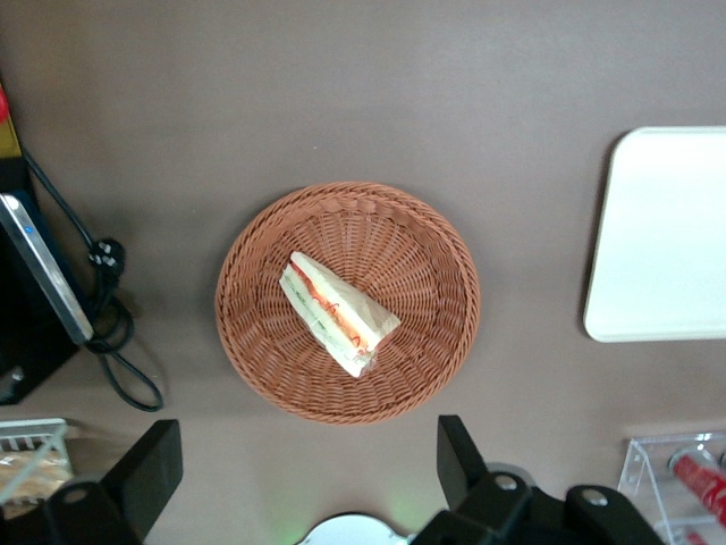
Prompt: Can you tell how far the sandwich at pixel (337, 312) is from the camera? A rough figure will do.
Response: 44 cm

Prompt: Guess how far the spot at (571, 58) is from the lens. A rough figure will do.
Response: 47 cm

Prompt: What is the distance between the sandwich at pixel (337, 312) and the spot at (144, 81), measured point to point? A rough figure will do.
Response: 31 cm

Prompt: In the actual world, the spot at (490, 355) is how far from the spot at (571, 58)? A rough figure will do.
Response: 36 cm

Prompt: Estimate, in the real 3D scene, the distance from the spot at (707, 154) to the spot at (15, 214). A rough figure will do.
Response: 72 cm

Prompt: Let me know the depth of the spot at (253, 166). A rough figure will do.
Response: 48 cm

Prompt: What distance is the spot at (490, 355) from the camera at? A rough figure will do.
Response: 58 cm

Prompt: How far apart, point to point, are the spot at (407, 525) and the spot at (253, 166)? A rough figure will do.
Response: 57 cm

